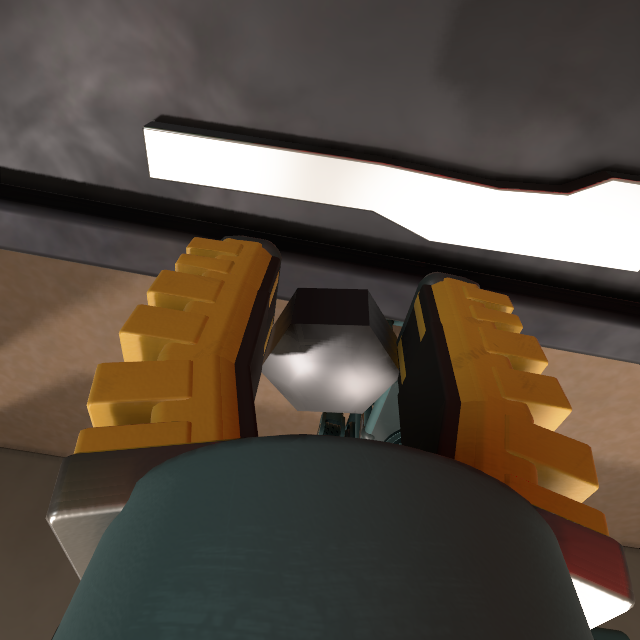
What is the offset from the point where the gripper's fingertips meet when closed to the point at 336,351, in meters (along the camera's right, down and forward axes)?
(-0.002, 0.008, -0.005)

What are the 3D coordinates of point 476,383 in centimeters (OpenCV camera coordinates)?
(3.2, 1.3, 8.3)

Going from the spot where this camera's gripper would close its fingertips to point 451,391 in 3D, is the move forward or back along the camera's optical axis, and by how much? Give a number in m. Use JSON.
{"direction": "back", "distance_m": 0.035}

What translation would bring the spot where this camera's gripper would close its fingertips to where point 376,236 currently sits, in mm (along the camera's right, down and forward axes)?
(33, -58, 159)

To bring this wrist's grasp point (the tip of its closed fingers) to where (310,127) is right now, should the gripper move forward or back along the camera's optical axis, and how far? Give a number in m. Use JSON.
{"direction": "forward", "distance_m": 0.119}

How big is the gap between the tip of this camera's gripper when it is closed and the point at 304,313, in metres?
0.01

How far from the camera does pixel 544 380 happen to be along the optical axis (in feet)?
0.28

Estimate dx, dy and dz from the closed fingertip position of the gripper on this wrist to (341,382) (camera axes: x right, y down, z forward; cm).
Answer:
(0.0, 1.8, 0.0)

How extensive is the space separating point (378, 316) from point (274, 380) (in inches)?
1.49

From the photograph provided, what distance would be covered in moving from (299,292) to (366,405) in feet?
0.14

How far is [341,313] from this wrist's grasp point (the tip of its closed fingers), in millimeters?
3

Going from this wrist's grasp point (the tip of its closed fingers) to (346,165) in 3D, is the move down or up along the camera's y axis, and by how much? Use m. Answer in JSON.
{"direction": "up", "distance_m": 0.090}

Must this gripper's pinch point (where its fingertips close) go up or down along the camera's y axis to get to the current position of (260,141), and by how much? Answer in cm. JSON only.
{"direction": "up", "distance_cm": 10.4}

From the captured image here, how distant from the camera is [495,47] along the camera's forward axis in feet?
0.68

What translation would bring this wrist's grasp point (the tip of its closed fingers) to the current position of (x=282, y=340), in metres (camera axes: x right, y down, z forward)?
(-0.017, 0.006, -0.001)

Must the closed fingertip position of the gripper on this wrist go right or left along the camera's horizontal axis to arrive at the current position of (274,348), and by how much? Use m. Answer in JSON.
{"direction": "left", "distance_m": 0.020}

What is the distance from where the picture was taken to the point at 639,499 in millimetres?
1830

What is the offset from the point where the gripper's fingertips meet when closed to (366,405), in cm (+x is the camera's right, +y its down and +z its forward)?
(0.9, 2.7, 1.3)

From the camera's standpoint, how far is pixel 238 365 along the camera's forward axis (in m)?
0.08

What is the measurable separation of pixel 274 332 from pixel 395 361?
0.04 metres
